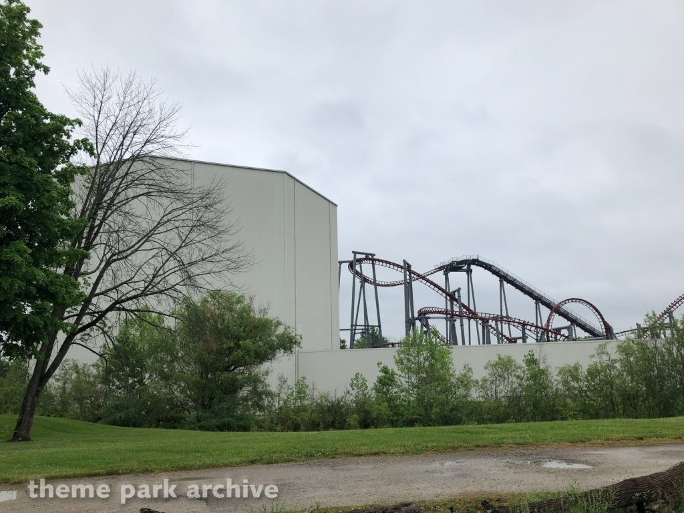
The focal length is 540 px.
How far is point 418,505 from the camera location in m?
6.23

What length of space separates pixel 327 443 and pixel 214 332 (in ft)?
38.3

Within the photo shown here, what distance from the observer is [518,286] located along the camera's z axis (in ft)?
151

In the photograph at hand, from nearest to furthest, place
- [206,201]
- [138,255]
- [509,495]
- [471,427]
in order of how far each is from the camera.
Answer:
1. [509,495]
2. [471,427]
3. [206,201]
4. [138,255]

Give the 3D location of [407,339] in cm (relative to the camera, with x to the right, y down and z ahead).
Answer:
(331, 423, 2730)

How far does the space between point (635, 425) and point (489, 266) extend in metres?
30.3

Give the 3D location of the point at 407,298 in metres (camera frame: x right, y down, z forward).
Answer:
(5.51, 3.55, 45.00)

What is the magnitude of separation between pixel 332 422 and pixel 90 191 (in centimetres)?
1532

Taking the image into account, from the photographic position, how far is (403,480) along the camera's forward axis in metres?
8.85

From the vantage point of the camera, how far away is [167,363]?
25.2 meters

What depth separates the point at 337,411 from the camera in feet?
86.6

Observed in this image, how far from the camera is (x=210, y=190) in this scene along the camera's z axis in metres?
19.7

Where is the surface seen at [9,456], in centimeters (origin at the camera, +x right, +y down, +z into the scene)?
(-786, 473, 1271)

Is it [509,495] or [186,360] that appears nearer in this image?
[509,495]

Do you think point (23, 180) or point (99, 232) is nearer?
point (23, 180)

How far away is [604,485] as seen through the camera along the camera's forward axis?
7.60 meters

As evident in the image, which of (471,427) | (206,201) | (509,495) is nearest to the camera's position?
(509,495)

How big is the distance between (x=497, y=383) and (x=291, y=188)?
2402 centimetres

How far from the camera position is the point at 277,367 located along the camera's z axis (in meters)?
38.4

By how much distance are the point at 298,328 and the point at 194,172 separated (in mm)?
14081

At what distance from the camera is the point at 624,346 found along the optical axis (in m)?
25.1

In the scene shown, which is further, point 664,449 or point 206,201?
point 206,201

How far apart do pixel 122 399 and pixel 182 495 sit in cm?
1957
